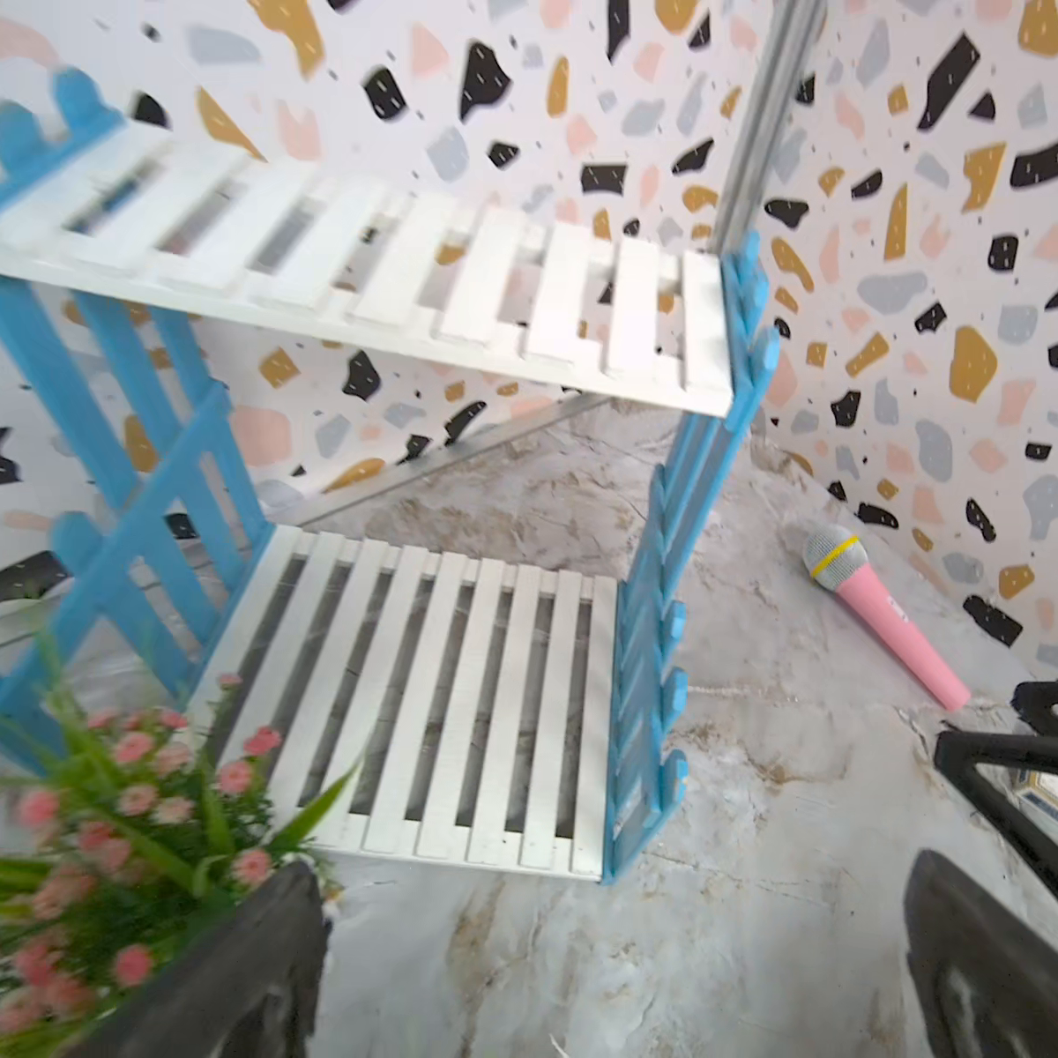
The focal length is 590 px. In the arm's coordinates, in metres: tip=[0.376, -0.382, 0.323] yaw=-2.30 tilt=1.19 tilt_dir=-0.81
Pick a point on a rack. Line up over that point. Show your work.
Rack: at (380, 644)
Spot straight below the gripper: (504, 1031)
Gap right in the picture ≈ -0.113 m
Gap up in the picture ≈ 0.205 m
Picture right, in the arm's axes = (cos(yaw), sin(yaw)) = (cos(-2.30), sin(-2.30)) = (-0.666, -0.746)
Picture up, in the arm's axes = (-sin(yaw), cos(yaw)) = (0.746, -0.666)
Move = gap right · picture right + gap up · picture up = -0.113 · (-0.666, -0.746) + 0.205 · (0.746, -0.666) = (0.228, -0.052) m
New position = tip + move = (0.376, -0.382) + (0.228, -0.052) = (0.604, -0.434) m
Length of the move = √(0.228² + (-0.052)²) = 0.234 m
Lined up before moving (within 0.02 m)? 0.234 ≥ 0.02, so no
